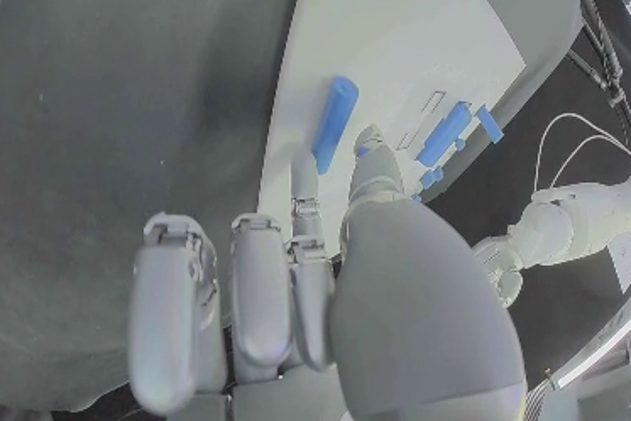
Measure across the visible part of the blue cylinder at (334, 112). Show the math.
Physical size ≈ 4.0 cm
Edge pixels: (316, 160), (348, 80)
Size in the image = √((348 - 316)² + (160 - 80)²) = 86 px
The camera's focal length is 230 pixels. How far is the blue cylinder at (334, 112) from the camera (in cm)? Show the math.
Depth = focal length · physical size / size in the image = 230 · 4.0 / 86 = 10.7 cm
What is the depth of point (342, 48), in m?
0.091
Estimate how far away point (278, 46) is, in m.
0.079
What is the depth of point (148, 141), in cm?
6.8
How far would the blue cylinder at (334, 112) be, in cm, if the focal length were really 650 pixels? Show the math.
Depth = focal length · physical size / size in the image = 650 · 4.0 / 86 = 30.2 cm
